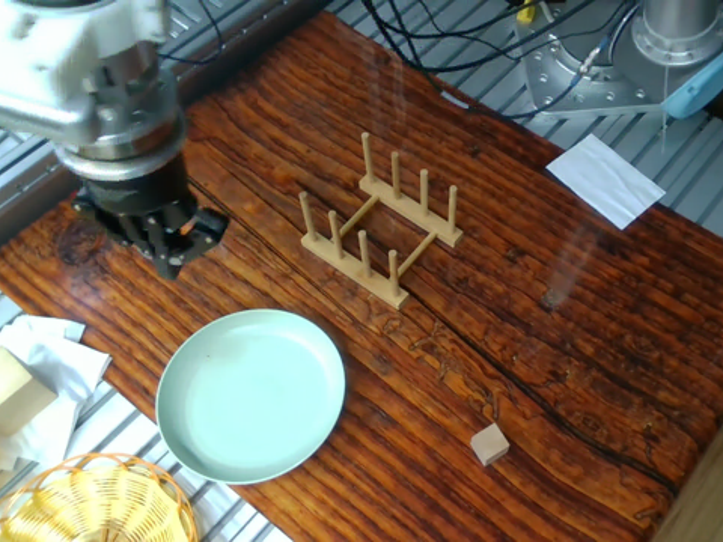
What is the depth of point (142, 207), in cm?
51.1
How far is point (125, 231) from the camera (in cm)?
57.0
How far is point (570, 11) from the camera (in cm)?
95.8
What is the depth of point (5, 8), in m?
0.383
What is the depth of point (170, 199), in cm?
52.4
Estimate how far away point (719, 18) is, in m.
0.780
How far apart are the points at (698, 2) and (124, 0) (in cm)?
57.5
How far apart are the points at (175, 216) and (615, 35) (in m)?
0.619
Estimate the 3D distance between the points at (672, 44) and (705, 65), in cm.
5.8
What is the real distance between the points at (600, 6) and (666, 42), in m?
0.140
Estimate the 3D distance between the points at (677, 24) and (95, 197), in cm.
61.5
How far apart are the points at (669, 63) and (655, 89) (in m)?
0.060
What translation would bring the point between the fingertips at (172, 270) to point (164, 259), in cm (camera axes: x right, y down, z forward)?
0.7, -0.9, -3.4
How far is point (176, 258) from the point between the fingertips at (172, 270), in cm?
3.6
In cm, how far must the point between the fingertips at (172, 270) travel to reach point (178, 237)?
5.4
